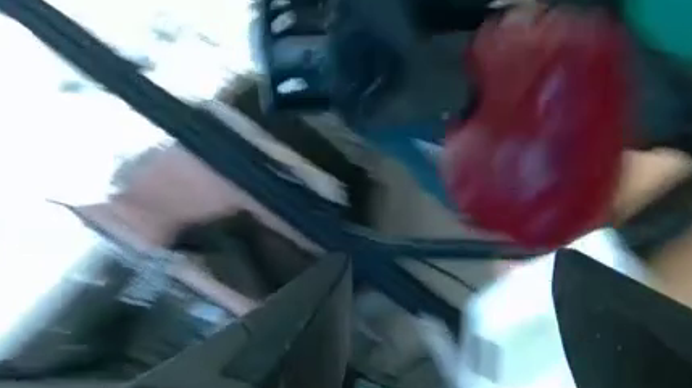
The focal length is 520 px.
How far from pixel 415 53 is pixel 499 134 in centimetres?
5.1

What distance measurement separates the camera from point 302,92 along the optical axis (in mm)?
241

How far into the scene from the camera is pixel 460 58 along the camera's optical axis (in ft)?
0.627

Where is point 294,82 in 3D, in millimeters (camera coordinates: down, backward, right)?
(-51, -240, -23)

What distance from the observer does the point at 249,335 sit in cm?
6.9

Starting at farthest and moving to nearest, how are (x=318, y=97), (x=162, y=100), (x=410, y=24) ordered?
1. (x=162, y=100)
2. (x=318, y=97)
3. (x=410, y=24)

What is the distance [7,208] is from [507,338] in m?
2.546

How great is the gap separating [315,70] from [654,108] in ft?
1.191

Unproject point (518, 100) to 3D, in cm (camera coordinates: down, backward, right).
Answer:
(-3.3, -17.6, 6.0)

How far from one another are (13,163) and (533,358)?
2.597 m

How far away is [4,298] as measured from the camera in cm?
250.6

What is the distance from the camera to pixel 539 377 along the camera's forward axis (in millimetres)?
508

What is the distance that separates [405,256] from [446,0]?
0.441 metres

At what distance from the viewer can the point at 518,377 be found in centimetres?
53.5

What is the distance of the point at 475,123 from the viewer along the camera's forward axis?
0.186m

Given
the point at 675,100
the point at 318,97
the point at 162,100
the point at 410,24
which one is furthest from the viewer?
the point at 162,100

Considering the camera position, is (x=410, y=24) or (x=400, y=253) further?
(x=400, y=253)

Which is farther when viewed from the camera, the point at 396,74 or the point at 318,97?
the point at 318,97

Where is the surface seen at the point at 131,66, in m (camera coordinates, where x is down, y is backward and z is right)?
(-0.141, -0.602, -0.234)

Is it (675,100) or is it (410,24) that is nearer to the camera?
(410,24)

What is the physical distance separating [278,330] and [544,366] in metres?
0.513

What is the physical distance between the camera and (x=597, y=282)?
85 millimetres

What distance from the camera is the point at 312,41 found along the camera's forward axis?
0.780ft
